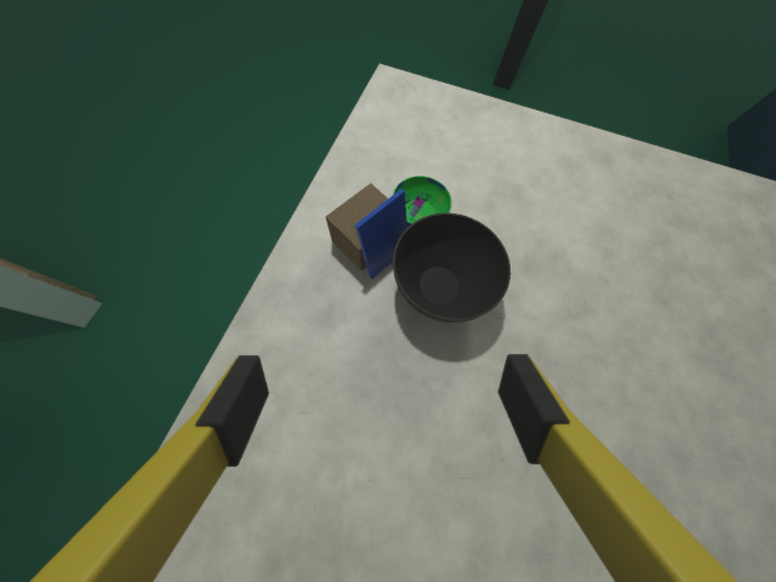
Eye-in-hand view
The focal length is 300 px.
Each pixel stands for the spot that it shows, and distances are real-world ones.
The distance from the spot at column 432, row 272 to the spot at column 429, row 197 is 141 mm.
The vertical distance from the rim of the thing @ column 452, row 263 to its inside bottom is 83 mm.
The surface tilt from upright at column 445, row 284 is 90 degrees.
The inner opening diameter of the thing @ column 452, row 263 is 157 mm.
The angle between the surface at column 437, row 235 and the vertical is 28 degrees.
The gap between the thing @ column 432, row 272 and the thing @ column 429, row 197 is 14 mm.
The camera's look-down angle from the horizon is 70 degrees.
